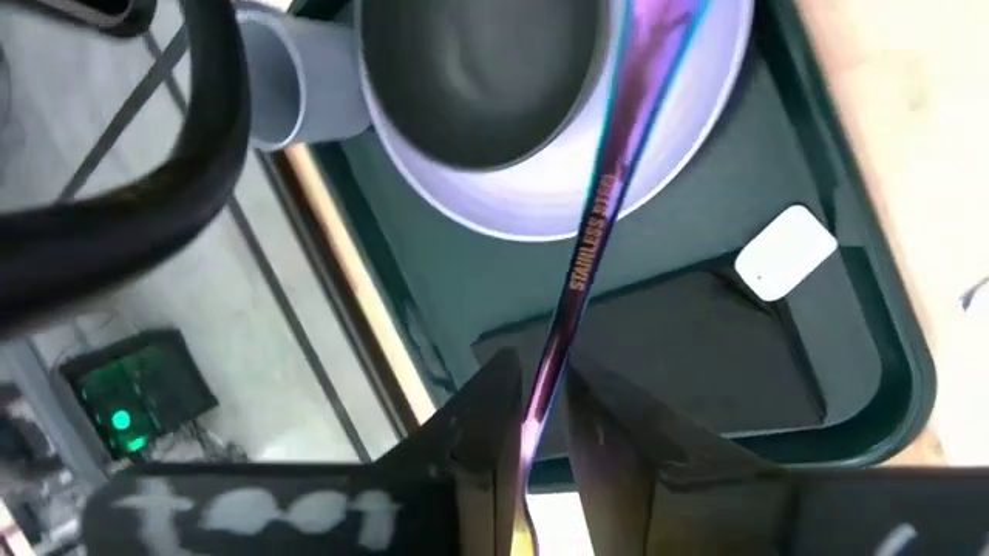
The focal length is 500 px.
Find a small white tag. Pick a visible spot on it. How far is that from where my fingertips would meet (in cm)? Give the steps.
Where the fingertips would meet: pixel (544, 370), depth ≈ 11.0 cm
Small white tag: pixel (795, 244), depth ≈ 28.4 cm
Forward = object depth − fingertip depth = 28.4 − 11.0 = 17.4 cm
Right of the fingertips ≈ 16.0 cm
Down from the fingertips ≈ -4.1 cm
Distance = √(forward² + right² + down²) = √(17.4² + 16.0² + (-4.1)²) = 24.0 cm
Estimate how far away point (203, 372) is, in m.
2.462
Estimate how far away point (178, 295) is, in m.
2.342
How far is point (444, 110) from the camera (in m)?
0.314
